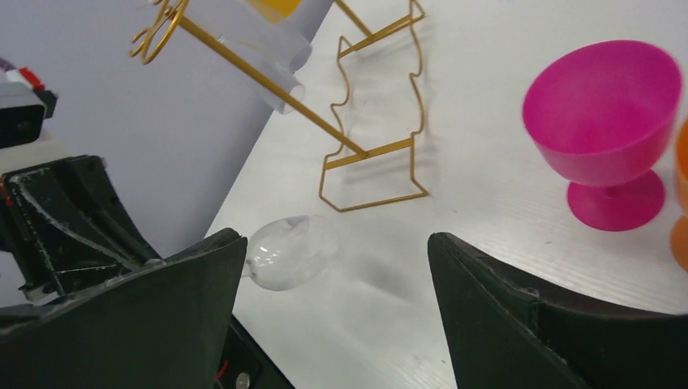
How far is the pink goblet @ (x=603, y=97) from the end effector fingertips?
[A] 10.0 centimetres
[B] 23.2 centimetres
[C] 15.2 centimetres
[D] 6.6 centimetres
B
